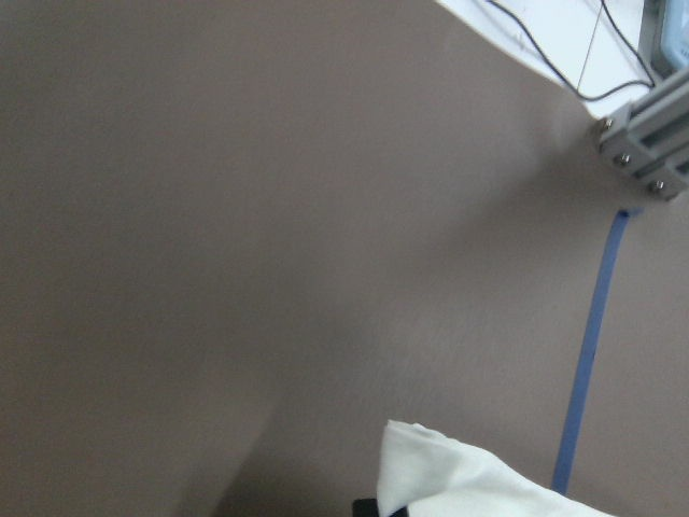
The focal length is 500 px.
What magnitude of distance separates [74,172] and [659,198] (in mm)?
415

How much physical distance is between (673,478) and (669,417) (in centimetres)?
3.8

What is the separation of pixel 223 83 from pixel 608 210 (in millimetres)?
288

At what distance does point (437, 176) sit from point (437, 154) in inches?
0.65

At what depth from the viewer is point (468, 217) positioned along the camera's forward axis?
32.1cm

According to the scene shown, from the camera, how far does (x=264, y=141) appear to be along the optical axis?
0.921ft

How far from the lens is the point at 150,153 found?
0.829 ft

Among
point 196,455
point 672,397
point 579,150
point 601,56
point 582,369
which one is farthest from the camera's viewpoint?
point 601,56

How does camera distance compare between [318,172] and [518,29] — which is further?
[518,29]

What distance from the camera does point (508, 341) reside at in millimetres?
299

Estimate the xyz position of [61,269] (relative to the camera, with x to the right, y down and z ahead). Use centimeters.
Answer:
(-12.4, 0.4, 21.8)

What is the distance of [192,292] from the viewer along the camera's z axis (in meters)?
0.237

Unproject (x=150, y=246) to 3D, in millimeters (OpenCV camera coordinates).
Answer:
(-92, -7, 237)

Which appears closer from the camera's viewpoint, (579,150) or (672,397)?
(672,397)

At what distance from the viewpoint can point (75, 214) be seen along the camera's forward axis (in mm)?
228

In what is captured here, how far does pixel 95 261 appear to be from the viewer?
0.225 metres

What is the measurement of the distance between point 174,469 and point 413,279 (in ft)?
0.512

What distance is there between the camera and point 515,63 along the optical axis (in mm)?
394

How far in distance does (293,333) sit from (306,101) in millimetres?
142

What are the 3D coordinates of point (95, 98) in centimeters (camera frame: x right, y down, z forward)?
(-12.5, -8.2, 25.1)

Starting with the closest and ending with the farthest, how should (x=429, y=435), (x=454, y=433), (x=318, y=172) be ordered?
1. (x=429, y=435)
2. (x=454, y=433)
3. (x=318, y=172)

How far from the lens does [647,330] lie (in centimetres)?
34.9
